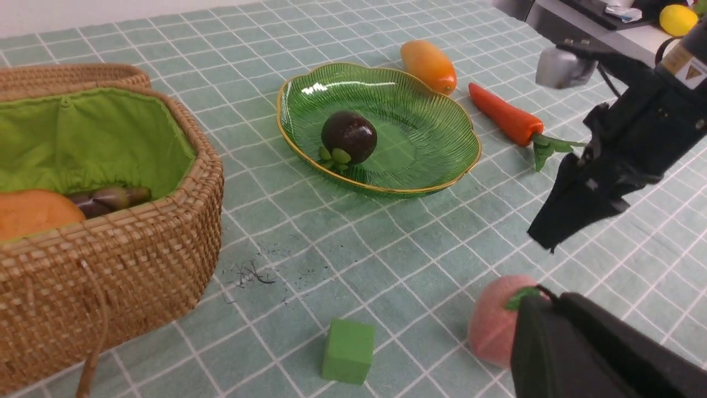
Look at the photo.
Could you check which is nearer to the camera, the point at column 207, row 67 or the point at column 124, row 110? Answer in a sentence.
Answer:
Of the two, the point at column 207, row 67 and the point at column 124, row 110, the one nearest the camera is the point at column 124, row 110.
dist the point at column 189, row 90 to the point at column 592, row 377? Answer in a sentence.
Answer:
From the point at column 189, row 90 to the point at column 592, row 377 it is 66.3 centimeters.
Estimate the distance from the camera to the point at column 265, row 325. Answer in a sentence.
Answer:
In this image, the depth of the point at column 265, row 325 is roughly 43.2 centimeters.
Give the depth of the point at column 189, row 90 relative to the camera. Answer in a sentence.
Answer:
In camera coordinates, the point at column 189, row 90 has a depth of 66.5 centimeters.
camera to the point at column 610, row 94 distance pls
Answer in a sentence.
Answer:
Measured from the camera, the point at column 610, row 94 is 93.4 centimeters away.
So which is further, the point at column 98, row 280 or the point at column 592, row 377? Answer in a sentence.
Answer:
Between the point at column 98, row 280 and the point at column 592, row 377, the one lying at greater depth is the point at column 98, row 280.
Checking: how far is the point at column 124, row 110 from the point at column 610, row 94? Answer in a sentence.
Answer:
The segment joining the point at column 124, row 110 and the point at column 610, row 94 has a length of 85.1 centimeters.
